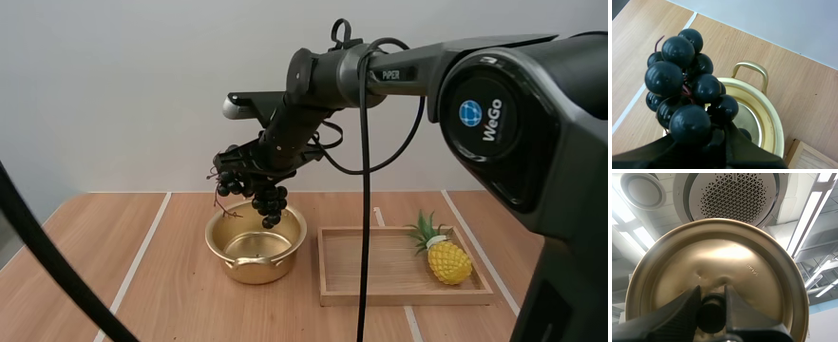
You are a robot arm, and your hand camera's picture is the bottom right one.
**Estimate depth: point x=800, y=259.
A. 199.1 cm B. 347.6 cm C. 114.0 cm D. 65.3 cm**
A

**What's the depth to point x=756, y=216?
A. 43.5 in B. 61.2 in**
A

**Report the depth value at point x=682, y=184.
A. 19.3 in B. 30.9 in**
B

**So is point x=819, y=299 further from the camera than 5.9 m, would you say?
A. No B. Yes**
A

